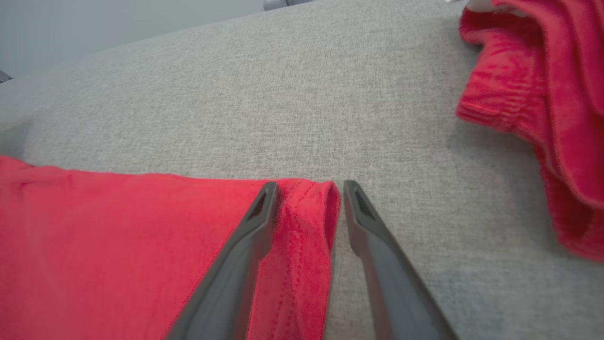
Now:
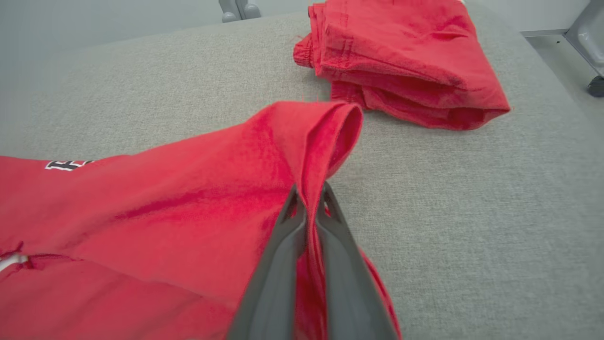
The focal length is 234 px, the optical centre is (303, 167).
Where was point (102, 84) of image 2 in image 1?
[86, 120]
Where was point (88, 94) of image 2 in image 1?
[66, 136]
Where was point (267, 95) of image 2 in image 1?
[366, 175]
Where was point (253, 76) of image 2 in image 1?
[329, 122]
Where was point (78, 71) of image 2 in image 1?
[66, 93]
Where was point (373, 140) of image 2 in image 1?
out of view
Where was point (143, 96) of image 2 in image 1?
[134, 151]
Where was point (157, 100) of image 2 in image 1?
[153, 164]
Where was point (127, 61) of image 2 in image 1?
[125, 79]
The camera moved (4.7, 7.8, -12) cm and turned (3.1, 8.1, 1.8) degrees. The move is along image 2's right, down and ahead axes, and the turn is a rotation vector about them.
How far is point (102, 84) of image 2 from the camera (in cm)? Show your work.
Same point in image 1: (86, 120)
Lens distortion: too large to triangulate
Depth by eye ≈ 27.3 cm
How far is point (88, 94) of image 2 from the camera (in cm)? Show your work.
Same point in image 1: (66, 136)
Lens distortion: too large to triangulate
Depth by eye ≈ 26.8 cm
